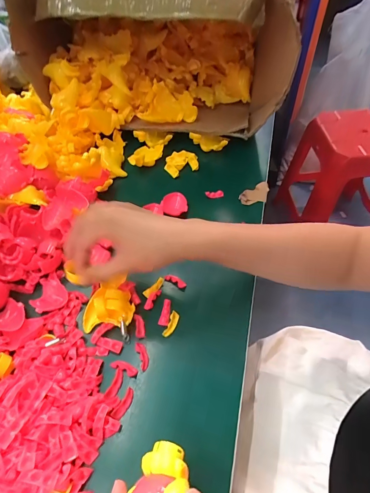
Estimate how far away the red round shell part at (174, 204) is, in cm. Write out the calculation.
Edges: (160, 204), (187, 204)
Actual size: about 4.0 cm
Size in pixels = 187 - 160 = 27 px
Focal length: about 300 px
Distance = focal length * actual size / size in pixels = 300 * 4.0 / 27 = 44.4 cm
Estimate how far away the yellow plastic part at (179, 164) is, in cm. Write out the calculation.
Edges: (164, 167), (198, 167)
Actual size: about 5.8 cm
Size in pixels = 198 - 164 = 34 px
Distance = focal length * actual size / size in pixels = 300 * 5.8 / 34 = 51.2 cm
